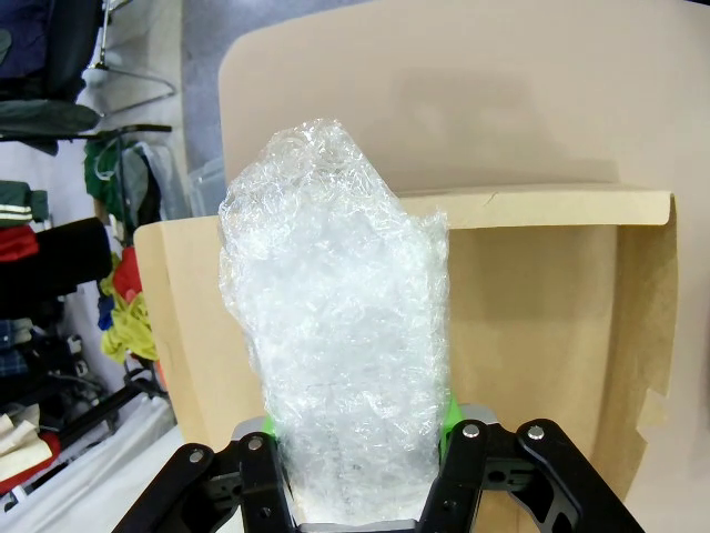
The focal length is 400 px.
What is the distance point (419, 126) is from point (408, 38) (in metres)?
0.062

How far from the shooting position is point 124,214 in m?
1.268

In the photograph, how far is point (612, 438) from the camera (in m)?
0.220

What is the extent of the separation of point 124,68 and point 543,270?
1.810 m

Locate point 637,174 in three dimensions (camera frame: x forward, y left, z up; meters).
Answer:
(0.210, -0.179, 0.063)

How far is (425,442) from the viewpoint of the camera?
0.112m

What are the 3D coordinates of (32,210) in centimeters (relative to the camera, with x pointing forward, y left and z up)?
(71.3, 76.1, 14.6)

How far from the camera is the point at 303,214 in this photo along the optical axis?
9.3 cm

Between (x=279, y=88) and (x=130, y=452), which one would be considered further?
(x=130, y=452)

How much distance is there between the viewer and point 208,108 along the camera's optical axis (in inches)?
50.39

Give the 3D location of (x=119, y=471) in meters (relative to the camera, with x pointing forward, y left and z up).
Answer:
(1.214, 0.913, -0.754)

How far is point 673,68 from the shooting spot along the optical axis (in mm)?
181

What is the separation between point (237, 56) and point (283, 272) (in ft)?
0.846

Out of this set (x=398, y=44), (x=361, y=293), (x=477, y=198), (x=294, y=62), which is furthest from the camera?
(x=294, y=62)

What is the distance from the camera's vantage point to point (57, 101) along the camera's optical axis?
108.6 cm

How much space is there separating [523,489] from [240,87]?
1.015ft

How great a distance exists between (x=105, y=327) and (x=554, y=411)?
1.590m

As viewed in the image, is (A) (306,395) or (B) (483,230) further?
(B) (483,230)

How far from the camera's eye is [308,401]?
0.108 metres

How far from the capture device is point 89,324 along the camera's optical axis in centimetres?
179.5

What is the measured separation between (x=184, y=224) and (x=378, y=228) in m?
0.213

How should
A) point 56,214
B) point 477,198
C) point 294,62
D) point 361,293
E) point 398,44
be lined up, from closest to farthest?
point 361,293
point 477,198
point 398,44
point 294,62
point 56,214
